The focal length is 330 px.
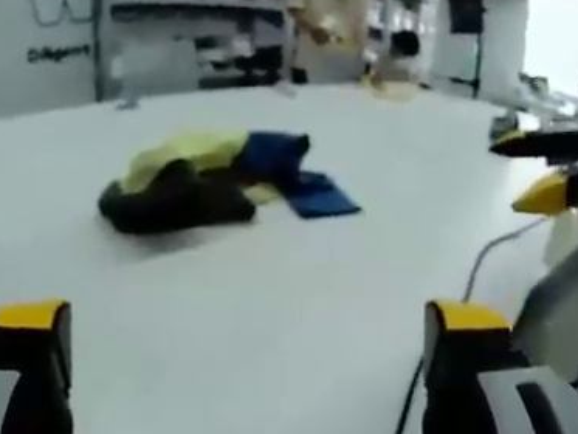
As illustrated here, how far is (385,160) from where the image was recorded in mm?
631

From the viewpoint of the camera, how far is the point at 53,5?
5.471ft

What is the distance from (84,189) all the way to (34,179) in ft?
0.39

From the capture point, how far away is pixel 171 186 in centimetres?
33.5

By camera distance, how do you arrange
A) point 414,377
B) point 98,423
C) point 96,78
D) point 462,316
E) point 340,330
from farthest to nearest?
point 96,78 > point 340,330 > point 414,377 > point 98,423 > point 462,316

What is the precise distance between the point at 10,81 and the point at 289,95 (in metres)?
2.26

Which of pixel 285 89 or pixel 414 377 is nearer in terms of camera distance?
pixel 414 377

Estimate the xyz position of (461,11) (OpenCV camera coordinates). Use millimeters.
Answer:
(1268, -1340, 1746)

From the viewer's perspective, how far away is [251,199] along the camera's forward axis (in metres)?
0.43

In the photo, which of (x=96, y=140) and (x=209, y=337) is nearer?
(x=209, y=337)

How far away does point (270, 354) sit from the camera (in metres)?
0.24

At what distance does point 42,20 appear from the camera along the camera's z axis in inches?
65.74

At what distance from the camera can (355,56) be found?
66.83 inches

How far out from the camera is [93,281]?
0.889 ft

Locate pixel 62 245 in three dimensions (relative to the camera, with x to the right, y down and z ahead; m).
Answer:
(-0.249, 0.042, 0.306)

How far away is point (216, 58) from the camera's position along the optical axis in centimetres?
248.6

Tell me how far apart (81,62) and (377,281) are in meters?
2.78

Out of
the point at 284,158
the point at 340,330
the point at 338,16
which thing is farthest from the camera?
the point at 338,16

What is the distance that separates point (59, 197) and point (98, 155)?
0.582 ft

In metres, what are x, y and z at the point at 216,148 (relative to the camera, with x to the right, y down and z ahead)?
(-0.092, -0.087, 0.404)

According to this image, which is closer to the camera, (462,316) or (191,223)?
(462,316)

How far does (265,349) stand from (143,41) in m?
2.84

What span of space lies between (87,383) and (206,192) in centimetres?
25.2
